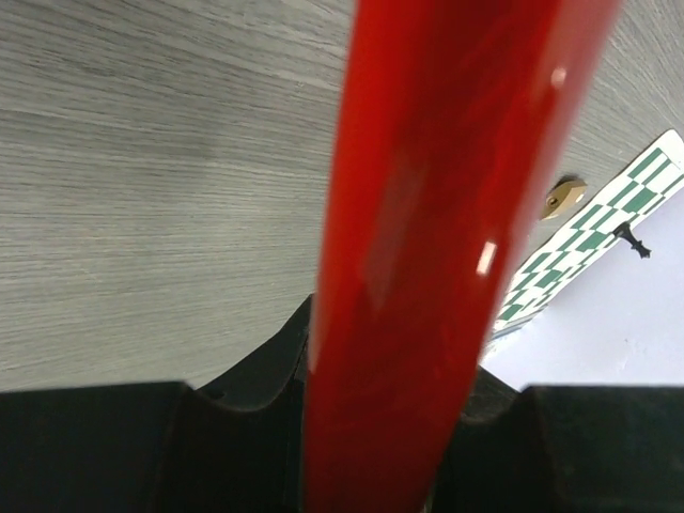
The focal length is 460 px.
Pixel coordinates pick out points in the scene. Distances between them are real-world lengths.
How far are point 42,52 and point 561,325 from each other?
87.4cm

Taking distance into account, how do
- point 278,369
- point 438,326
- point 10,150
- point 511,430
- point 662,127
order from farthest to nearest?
point 662,127, point 10,150, point 278,369, point 438,326, point 511,430

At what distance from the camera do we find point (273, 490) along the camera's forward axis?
0.064m

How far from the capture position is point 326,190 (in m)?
0.197

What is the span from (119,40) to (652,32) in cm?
26.3

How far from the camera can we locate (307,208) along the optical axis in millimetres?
200

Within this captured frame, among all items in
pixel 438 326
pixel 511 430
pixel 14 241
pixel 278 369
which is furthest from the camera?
pixel 14 241

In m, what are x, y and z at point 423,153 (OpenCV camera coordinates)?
(0.012, -0.015, 0.065)

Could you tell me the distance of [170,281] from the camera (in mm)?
190

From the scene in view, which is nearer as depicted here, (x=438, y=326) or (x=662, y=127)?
(x=438, y=326)

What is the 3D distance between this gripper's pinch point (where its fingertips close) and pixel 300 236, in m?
0.077

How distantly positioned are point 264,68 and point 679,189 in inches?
29.99

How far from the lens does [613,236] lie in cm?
65.8

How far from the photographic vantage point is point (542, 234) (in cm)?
43.2

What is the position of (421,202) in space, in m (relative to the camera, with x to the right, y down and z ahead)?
(0.011, -0.008, 0.065)

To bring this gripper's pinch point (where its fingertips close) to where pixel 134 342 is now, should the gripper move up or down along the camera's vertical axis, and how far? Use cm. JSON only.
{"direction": "down", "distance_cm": 1.9}

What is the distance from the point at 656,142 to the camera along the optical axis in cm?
39.3

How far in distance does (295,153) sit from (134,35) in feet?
0.223

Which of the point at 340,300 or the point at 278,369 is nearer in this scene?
the point at 340,300

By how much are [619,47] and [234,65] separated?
0.210 meters

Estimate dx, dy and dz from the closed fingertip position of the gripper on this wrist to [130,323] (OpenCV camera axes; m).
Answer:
(-0.097, 0.009, 0.050)

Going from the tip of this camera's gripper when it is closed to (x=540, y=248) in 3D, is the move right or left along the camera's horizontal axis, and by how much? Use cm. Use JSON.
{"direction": "right", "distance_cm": 19.8}

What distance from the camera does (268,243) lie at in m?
0.205

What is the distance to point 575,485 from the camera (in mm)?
31

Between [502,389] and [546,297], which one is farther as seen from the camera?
[546,297]

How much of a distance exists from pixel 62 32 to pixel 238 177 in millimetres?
69

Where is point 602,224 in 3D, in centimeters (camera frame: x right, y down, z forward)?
(32.0, -3.9, 53.9)
